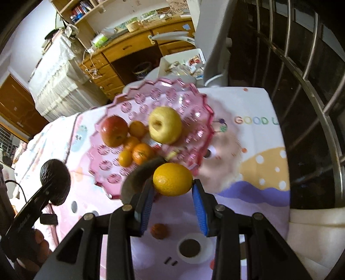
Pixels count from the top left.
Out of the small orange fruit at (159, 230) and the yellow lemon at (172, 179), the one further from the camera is the small orange fruit.
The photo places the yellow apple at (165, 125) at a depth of 228 millimetres.
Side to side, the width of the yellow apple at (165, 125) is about 65 millimetres.
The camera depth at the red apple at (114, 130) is 246 millimetres.
